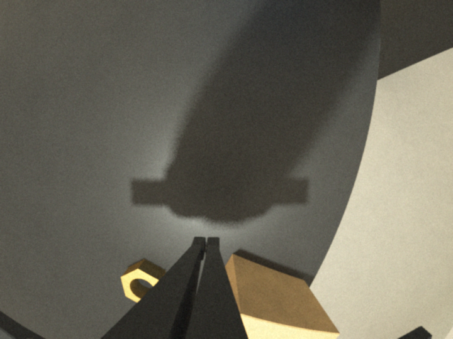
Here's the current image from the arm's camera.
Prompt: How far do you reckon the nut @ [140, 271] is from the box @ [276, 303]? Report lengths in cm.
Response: 11.4

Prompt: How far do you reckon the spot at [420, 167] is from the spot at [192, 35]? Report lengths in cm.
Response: 164.3

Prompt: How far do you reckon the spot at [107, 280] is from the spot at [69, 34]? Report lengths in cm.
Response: 27.8

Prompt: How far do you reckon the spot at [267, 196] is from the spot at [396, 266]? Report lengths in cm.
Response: 166.2

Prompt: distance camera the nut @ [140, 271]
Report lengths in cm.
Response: 15.9

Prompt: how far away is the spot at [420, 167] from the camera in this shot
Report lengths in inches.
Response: 41.2

